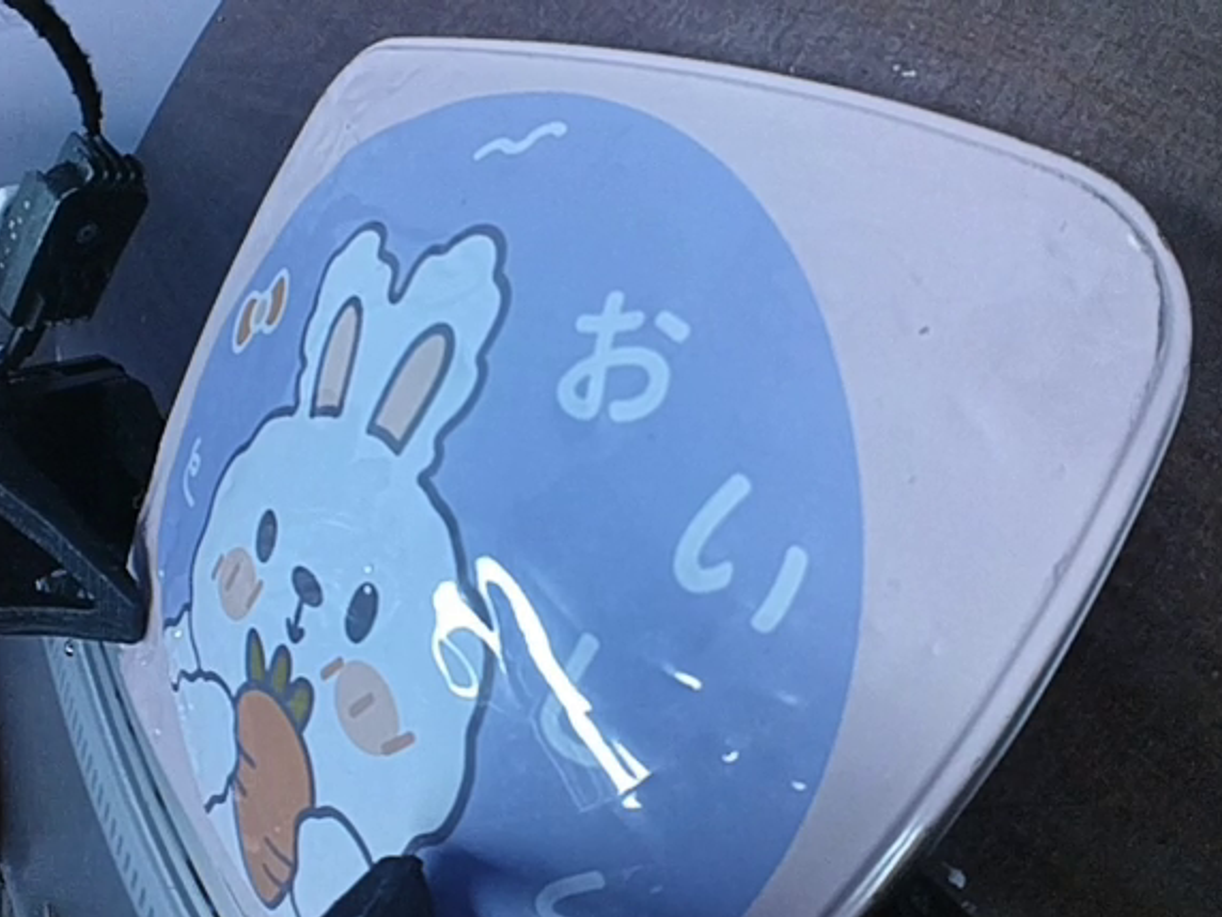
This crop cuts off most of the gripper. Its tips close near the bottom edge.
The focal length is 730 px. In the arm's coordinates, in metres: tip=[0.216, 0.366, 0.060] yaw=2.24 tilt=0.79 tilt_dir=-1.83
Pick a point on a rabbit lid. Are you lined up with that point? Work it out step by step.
Rabbit lid: pixel (327, 550)
Where the gripper would land, going straight down: (641, 895)
Error right in the image ≈ -0.047 m
Error up in the image ≈ 0.051 m
Image right, in the arm's axes = (cos(yaw), sin(yaw)) = (cos(2.24), sin(2.24)) = (-0.620, 0.784)
Image up, in the arm's axes = (-sin(yaw), cos(yaw)) = (-0.784, -0.620)
Move = error right × image right + error up × image up = -0.047 × (-0.620, 0.784) + 0.051 × (-0.784, -0.620) = (-0.011, -0.068) m
Goal = tip + move = (0.216, 0.366) + (-0.011, -0.068) = (0.205, 0.298) m
Length of the move = √((-0.011)² + (-0.068)²) = 0.069 m
Lined up (within 0.02 m)? 0.069 ≥ 0.02, so no
